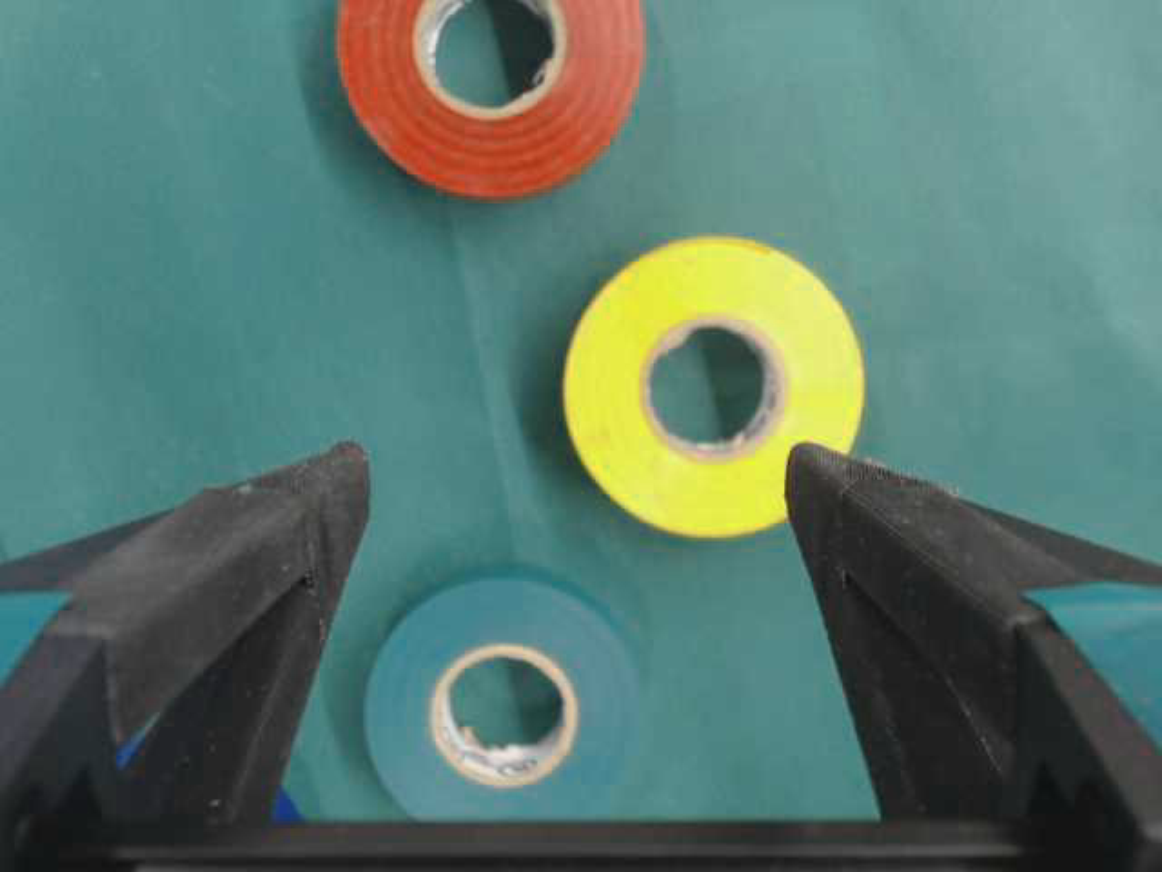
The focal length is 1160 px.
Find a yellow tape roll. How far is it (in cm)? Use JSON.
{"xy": [709, 491], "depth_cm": 29.1}
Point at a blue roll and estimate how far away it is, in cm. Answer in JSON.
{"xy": [511, 613], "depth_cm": 29.5}
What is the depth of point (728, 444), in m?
0.297
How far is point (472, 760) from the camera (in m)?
0.299
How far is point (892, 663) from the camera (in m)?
0.135
